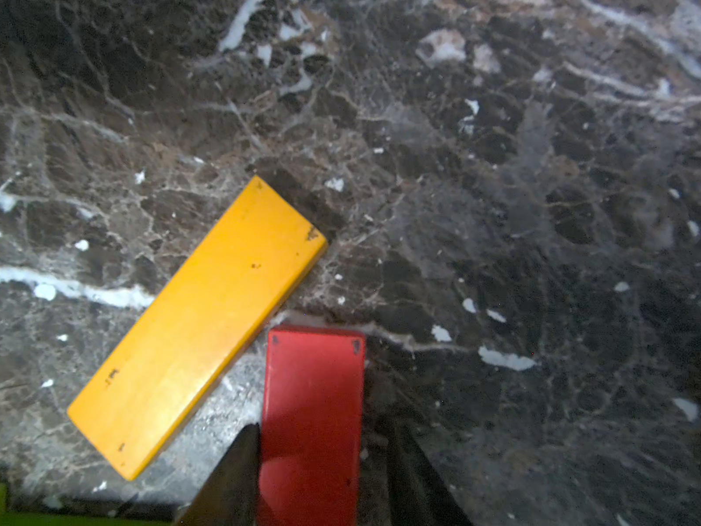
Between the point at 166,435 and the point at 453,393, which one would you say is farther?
the point at 453,393

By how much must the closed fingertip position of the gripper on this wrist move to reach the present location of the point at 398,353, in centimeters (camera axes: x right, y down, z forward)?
(2.5, -2.4, 0.8)

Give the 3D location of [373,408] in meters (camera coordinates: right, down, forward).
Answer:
(0.007, 0.046, 0.100)

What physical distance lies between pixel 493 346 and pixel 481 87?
83 millimetres

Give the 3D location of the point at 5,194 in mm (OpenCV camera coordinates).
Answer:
(-129, -24, 97)

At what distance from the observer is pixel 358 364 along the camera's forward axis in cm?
8.6

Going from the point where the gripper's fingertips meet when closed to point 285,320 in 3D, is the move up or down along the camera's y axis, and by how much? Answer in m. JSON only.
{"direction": "up", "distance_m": 0.034}

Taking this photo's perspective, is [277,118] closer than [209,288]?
No

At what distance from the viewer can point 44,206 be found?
3.85 inches

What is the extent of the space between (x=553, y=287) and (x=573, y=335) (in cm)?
1.6

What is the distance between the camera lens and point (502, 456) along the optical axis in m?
0.102

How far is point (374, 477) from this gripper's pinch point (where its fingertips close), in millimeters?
23

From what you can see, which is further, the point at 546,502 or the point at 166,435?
the point at 546,502

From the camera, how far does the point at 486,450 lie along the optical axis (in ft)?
0.333

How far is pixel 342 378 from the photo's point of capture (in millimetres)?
85

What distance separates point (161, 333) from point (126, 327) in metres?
0.027

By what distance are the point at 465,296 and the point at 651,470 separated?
0.255 ft

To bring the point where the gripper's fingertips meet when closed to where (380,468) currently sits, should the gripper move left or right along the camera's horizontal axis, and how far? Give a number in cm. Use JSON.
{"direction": "right", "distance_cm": 1.9}

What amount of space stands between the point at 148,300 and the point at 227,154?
5.6 centimetres

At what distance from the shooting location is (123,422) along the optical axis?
8.0 cm

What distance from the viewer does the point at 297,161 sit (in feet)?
0.342

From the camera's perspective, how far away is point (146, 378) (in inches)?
3.22

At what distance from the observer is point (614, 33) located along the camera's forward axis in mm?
113

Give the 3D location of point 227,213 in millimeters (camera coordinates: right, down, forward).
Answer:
(-38, -14, 87)

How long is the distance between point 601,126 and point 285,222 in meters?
0.111
